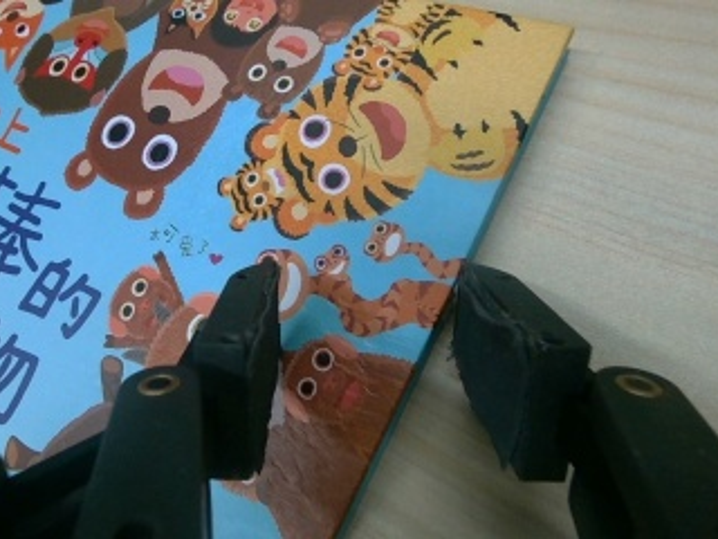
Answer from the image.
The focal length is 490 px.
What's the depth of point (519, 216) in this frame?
~0.122 metres
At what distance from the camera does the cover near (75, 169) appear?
~0.138 metres
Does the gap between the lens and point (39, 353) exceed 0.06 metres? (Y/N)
Y
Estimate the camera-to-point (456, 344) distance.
~0.107 metres
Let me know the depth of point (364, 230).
~0.113 metres
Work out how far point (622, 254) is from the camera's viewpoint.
~0.114 metres
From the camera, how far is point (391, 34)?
~0.128 metres
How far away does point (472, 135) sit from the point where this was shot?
~0.114 metres
